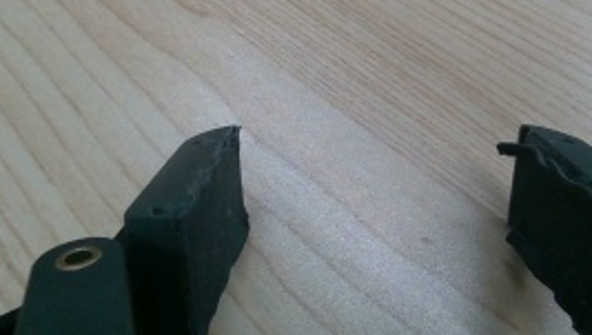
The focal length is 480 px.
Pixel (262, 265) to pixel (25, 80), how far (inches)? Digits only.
3.3
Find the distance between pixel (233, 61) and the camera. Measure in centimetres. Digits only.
13.1
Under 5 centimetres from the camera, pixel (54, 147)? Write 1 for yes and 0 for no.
0
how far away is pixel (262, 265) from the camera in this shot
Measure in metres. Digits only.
0.106
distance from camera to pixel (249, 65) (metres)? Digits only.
0.130
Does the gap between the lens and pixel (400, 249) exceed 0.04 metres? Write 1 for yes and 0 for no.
1
